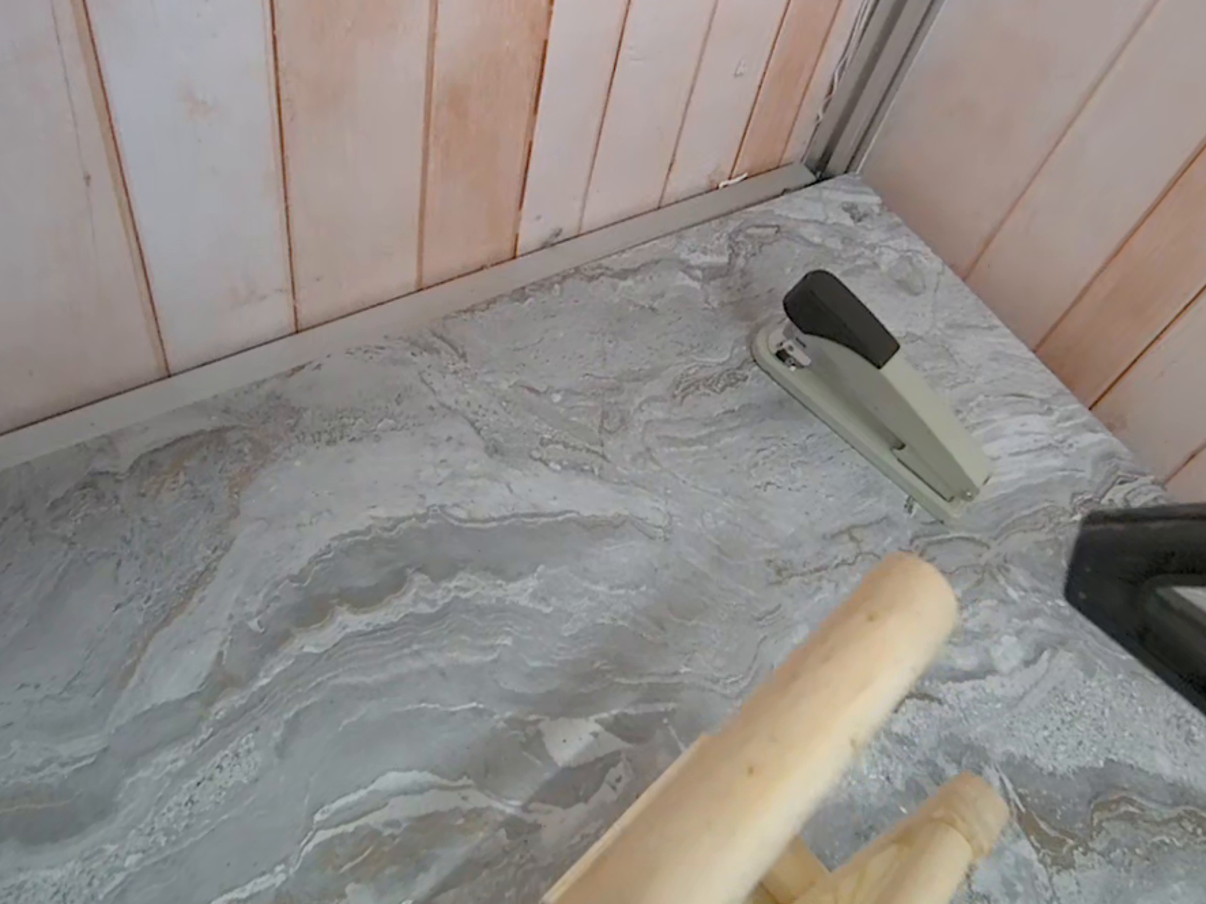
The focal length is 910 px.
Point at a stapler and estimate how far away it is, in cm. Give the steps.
Location: (833, 361)
Endpoints: (783, 306), (974, 497)
Size in the image = √((974 - 783)² + (497 - 306)²) = 270 px
True size ≈ 14.2 cm
Depth = focal length · true size / size in the image = 910 · 14.2 / 270 = 47.9 cm
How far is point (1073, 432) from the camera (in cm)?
58.9
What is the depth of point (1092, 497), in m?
0.56
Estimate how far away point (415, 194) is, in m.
0.45
